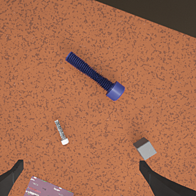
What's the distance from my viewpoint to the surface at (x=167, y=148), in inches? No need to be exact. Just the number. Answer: 12
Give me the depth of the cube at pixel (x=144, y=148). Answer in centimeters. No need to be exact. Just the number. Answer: 27
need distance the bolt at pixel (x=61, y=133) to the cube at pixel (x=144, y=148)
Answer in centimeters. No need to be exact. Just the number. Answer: 14
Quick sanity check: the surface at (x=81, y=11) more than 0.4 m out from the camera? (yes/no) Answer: No
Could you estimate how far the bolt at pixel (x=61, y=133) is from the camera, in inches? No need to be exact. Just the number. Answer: 11
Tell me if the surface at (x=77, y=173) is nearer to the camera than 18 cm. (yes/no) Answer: No
